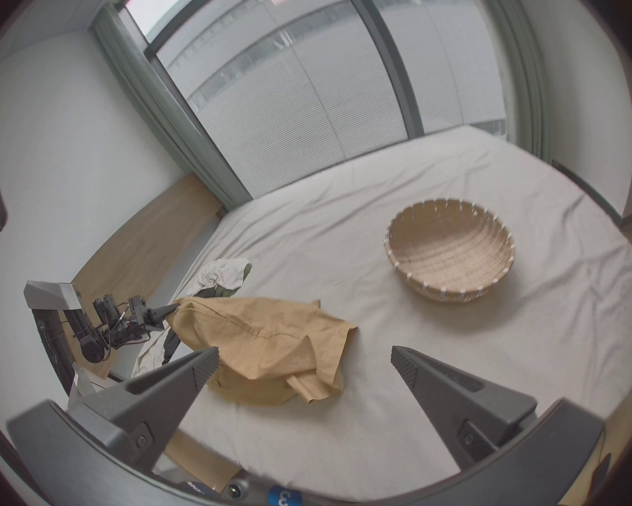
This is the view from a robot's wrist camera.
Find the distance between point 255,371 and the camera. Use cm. 29.5 centimeters
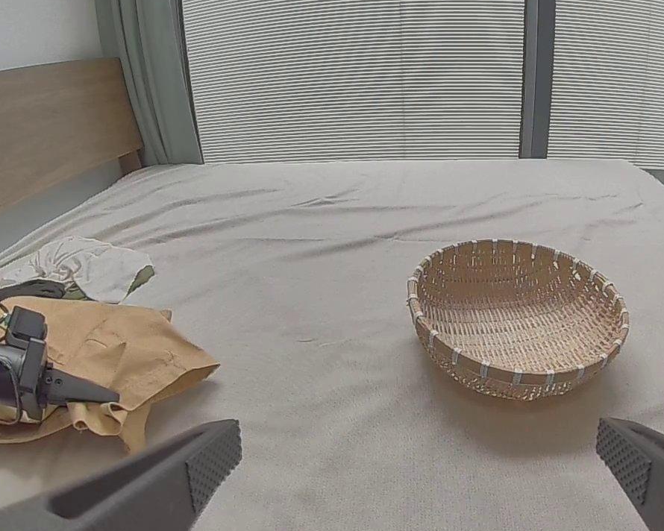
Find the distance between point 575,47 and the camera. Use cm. 103.2 centimeters
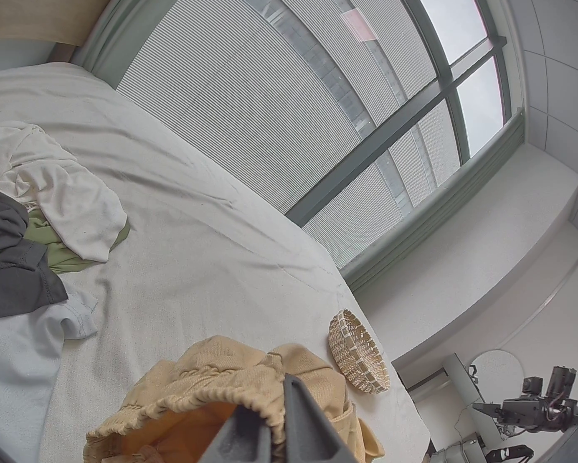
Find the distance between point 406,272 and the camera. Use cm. 192.8 centimeters
